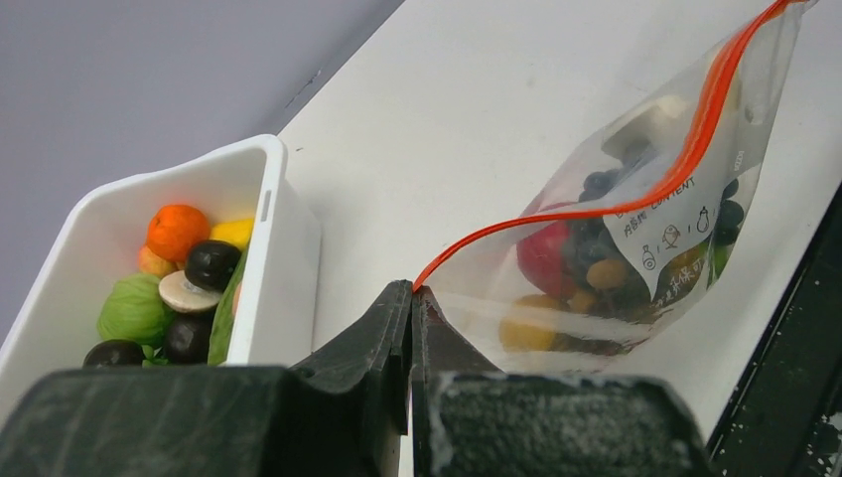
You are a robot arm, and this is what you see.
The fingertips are 290 millimeters off the tabletop.
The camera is 418 millimeters above the tabletop.
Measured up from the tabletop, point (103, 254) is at 97 millimeters.
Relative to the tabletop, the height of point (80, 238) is 129 millimeters.
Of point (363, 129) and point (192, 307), point (192, 307) is higher.
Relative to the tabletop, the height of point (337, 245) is 0 millimeters.
